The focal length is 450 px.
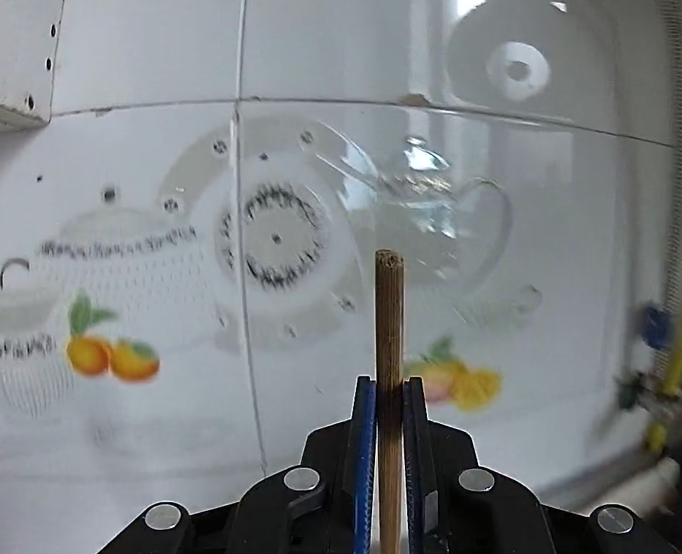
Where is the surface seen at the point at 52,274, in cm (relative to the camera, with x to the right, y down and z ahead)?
(-18.5, -0.2, 24.4)

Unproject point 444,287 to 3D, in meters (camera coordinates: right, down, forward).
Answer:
(0.075, 0.008, 0.319)

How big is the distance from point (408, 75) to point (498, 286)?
0.561ft

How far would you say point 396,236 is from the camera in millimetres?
302

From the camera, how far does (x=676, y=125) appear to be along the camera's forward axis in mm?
302

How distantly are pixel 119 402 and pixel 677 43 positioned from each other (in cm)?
52.6

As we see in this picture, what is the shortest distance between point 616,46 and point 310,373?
39.4 cm

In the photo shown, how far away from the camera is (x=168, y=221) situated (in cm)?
26.0

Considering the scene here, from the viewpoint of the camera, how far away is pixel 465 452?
8.8cm

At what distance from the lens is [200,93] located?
25.0 cm

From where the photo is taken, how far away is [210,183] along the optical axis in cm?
26.3

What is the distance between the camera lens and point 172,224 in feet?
0.86

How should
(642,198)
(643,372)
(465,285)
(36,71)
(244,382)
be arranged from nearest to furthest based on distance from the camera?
(36,71)
(244,382)
(465,285)
(642,198)
(643,372)

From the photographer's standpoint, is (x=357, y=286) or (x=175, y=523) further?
(x=357, y=286)

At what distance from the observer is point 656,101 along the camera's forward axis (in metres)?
0.35

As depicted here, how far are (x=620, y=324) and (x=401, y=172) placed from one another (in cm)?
27.9

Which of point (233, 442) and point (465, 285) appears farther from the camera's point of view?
point (465, 285)

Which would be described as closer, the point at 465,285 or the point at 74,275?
the point at 74,275

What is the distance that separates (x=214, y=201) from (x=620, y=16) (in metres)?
0.40

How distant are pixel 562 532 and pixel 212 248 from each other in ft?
0.81

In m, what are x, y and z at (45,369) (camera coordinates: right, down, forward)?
(-0.201, 0.061, 0.253)

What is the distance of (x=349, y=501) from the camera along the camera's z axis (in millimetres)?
76

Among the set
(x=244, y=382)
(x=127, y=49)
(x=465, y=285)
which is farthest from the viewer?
(x=465, y=285)
